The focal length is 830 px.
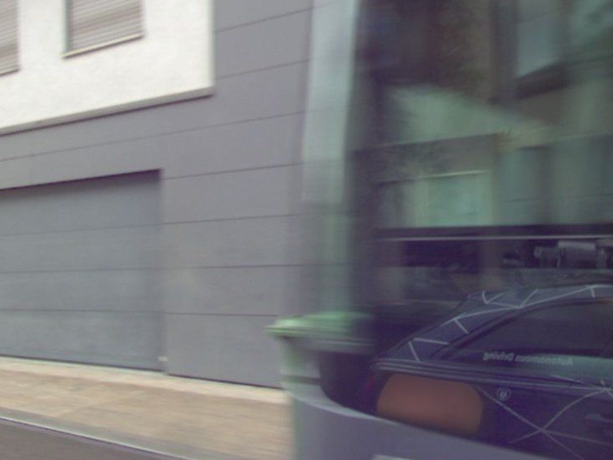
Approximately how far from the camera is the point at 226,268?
8892 mm

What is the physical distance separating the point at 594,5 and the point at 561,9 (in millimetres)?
85

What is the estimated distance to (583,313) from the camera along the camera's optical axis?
6160mm

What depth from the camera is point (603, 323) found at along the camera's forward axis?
6.18 m

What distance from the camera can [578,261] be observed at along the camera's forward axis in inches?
269

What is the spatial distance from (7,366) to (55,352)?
2.19ft

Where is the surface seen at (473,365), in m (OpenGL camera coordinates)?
(1.48, -1.18, -7.55)

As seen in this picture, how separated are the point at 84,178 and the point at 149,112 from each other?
52.3 inches

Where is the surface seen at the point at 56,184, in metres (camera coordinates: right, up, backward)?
(-3.26, 0.58, -10.65)

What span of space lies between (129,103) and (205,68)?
1239mm

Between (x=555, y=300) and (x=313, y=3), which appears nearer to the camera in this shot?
(x=313, y=3)

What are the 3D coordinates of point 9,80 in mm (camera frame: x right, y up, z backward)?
(-4061, 1975, -11158)

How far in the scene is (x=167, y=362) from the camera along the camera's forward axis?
931cm

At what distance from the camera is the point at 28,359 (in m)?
10.9

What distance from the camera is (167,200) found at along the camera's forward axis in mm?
9384

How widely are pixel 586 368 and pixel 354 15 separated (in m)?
4.89

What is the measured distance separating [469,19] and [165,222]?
7.73 metres

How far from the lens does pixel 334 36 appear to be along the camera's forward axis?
7.41 feet

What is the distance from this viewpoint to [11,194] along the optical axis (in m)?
11.2
